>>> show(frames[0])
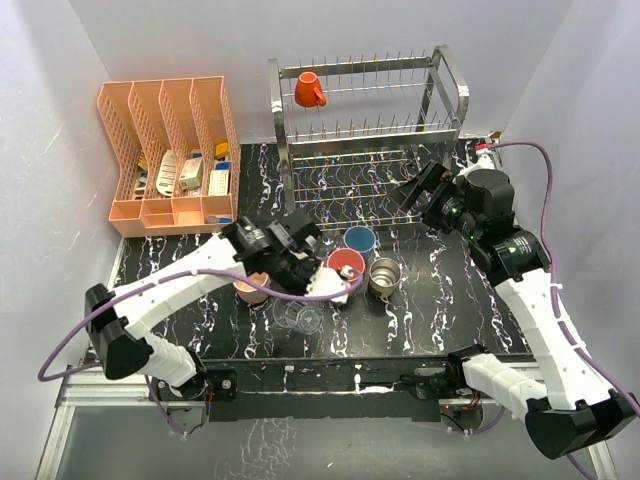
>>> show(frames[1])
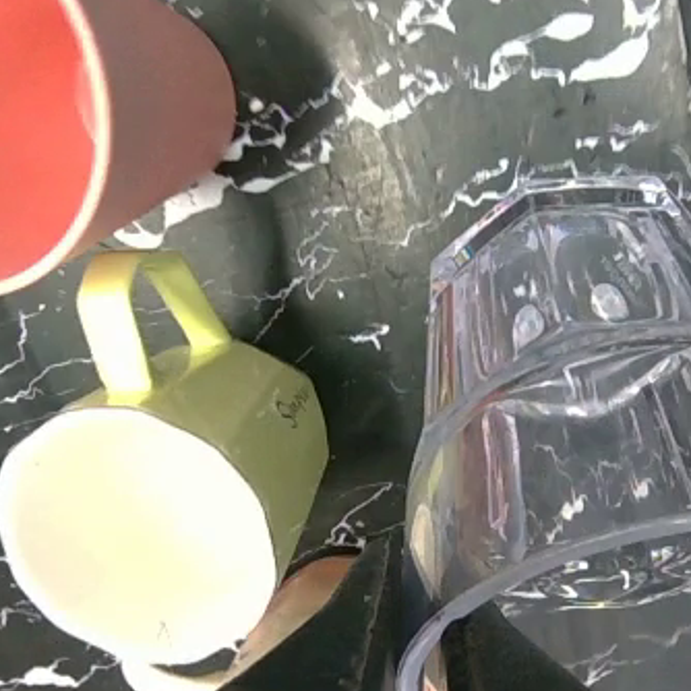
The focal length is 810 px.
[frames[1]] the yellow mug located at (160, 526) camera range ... 23.1 cm.
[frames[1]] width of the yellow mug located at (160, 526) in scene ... 7.7 cm.
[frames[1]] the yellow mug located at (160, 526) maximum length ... 11.1 cm.
